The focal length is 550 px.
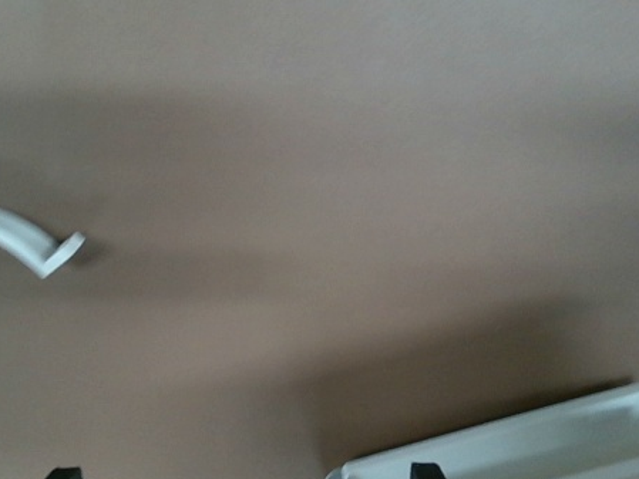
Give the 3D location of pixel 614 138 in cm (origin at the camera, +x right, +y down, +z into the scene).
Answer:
(19.6, -6.7, 38.2)

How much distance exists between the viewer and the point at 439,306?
40.4 cm

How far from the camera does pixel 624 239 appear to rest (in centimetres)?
40.7

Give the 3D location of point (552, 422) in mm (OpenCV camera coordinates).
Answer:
(179, 141, 427)

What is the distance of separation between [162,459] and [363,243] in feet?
0.754

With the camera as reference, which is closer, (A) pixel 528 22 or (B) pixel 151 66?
(B) pixel 151 66

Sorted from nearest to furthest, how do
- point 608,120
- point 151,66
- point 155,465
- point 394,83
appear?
point 151,66, point 394,83, point 608,120, point 155,465

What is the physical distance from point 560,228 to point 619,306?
8.6 centimetres

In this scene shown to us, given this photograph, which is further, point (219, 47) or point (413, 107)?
point (413, 107)

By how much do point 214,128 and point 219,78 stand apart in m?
0.030

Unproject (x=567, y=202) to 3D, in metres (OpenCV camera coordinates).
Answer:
(0.170, -0.025, 0.392)

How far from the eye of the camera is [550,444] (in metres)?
0.430

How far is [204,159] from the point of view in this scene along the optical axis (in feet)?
1.140

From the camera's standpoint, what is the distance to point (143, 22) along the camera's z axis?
318 millimetres

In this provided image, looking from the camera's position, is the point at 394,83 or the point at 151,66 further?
the point at 394,83

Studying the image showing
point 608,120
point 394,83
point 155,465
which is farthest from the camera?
point 155,465

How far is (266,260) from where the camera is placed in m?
0.375

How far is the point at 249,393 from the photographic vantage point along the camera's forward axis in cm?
40.6

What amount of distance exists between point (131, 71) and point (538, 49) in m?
0.250

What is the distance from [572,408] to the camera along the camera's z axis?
429 mm

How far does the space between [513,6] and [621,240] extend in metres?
0.184

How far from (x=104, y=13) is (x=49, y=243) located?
145mm

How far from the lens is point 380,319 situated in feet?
1.315
